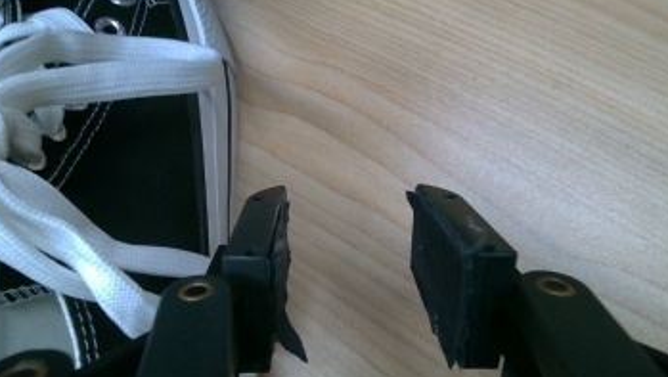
Q1. Work out how far the surface at x=142, y=37 is from the camera's viewpoint. Use centimetres.
A1. roughly 13.1 cm

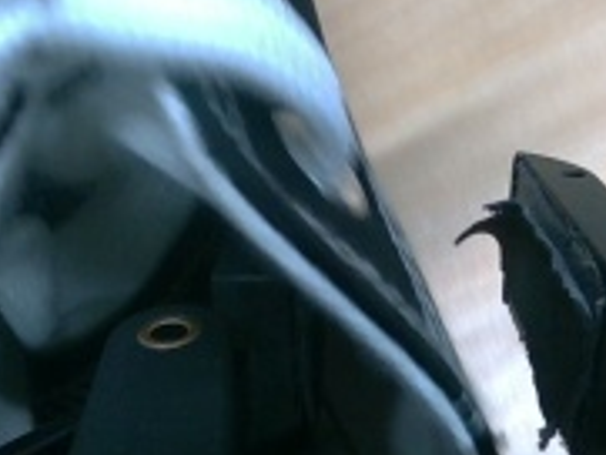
Q2. Work out how far the surface at x=179, y=346 is from the camera's viewpoint. Use centimetres.
A2. roughly 7.5 cm

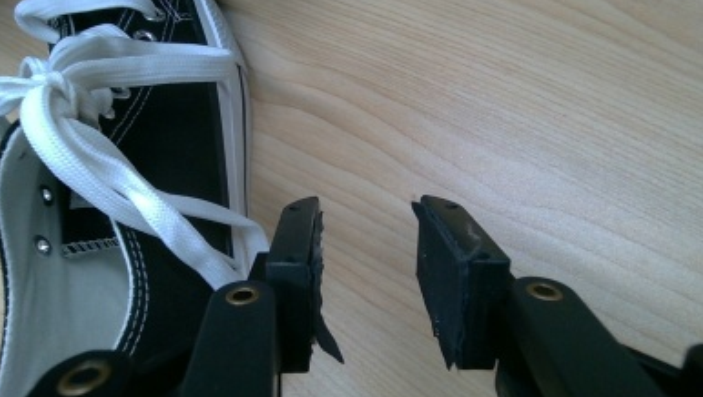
Q3. Work out how far the surface at x=48, y=321 is from the camera's viewpoint. Use centimetres.
A3. roughly 13.2 cm

